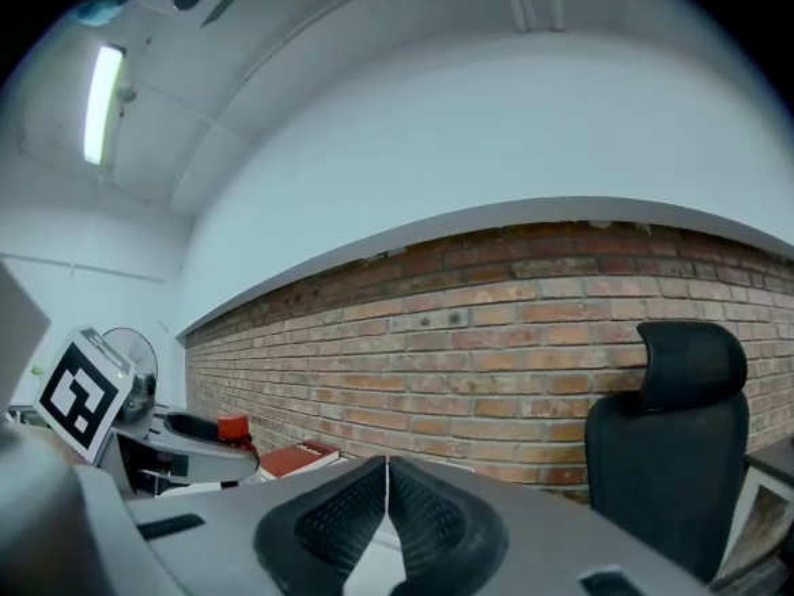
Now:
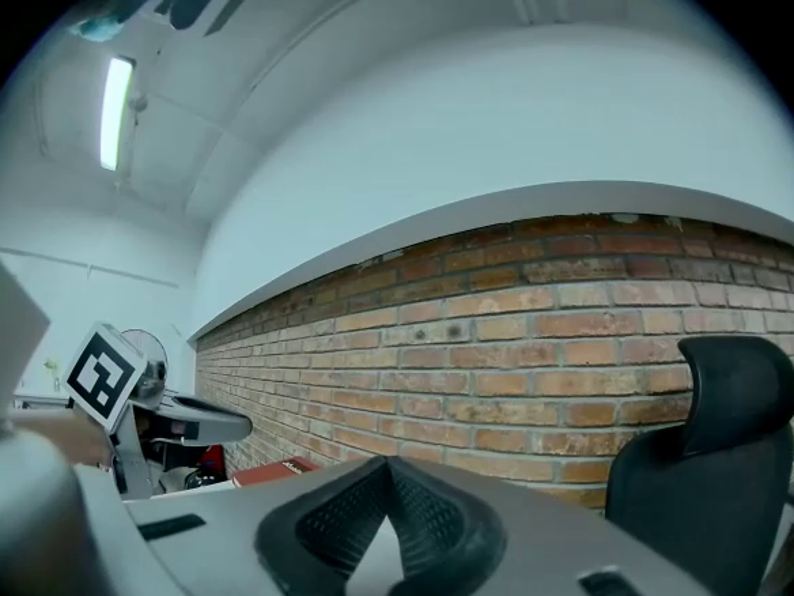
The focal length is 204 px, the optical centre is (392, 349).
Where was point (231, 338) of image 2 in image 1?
[227, 331]
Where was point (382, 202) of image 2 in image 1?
[393, 204]
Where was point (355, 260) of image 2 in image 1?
[361, 256]
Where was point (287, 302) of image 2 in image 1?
[290, 294]
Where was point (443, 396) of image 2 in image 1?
[447, 373]
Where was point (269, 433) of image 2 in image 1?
[276, 421]
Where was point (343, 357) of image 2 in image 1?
[352, 343]
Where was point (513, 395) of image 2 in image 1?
[505, 370]
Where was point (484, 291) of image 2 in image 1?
[479, 285]
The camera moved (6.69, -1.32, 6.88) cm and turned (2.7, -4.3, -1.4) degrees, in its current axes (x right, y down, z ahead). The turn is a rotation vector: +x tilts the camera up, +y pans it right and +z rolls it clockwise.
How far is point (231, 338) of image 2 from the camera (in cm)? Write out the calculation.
In image 1: (227, 331)
Lens distortion: too large to triangulate
Estimated depth ≈ 115.1 cm
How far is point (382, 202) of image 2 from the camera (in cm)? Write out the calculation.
In image 1: (393, 204)
Lens distortion: too large to triangulate
Estimated depth ≈ 40.0 cm
